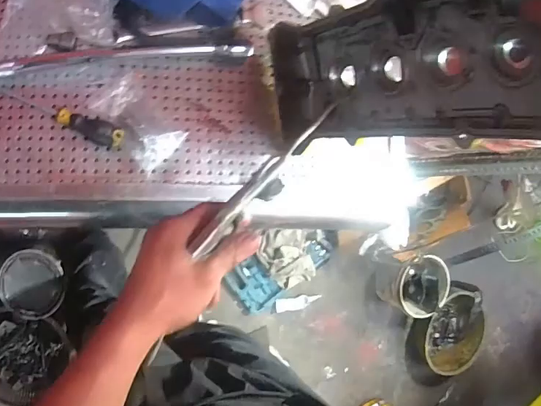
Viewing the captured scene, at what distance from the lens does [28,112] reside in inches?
22.32

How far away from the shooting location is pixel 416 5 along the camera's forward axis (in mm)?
433

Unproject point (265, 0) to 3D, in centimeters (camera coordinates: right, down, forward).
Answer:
(-0.3, -33.4, 68.8)

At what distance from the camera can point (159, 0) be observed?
603mm

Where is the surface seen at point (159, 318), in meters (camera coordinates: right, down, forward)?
(-0.083, 0.086, 0.320)

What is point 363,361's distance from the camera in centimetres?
148.6

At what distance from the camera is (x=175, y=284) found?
0.33 meters

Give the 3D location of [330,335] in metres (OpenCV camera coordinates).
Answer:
(0.202, 0.430, 1.426)

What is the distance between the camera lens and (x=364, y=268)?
144.3cm

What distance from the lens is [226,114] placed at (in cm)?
67.0

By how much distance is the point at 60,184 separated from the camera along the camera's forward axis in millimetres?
571

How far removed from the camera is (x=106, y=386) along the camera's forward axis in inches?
11.71
